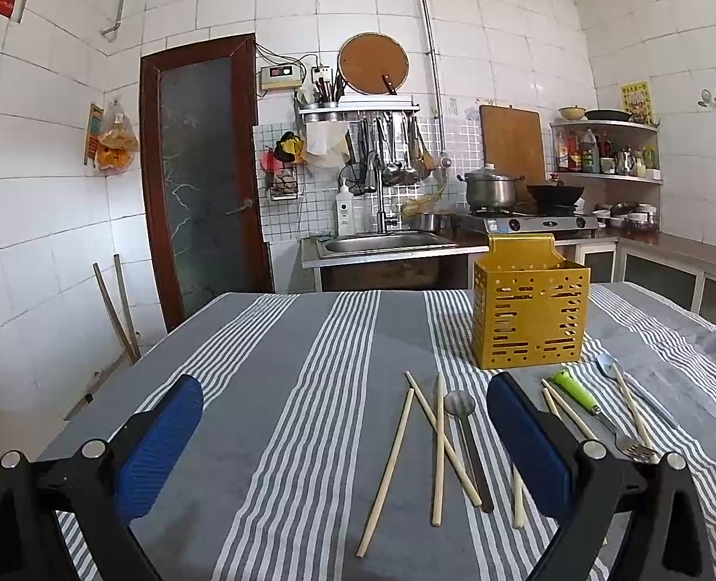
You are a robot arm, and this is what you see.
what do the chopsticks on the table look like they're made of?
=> wood or bamboo
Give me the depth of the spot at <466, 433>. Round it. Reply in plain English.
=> I'd estimate 30 cm.
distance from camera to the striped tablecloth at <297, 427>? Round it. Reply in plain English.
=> Looks like 33 cm.
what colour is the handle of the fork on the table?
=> bright green
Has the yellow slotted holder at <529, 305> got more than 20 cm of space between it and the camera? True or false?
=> True
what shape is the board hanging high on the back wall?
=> round
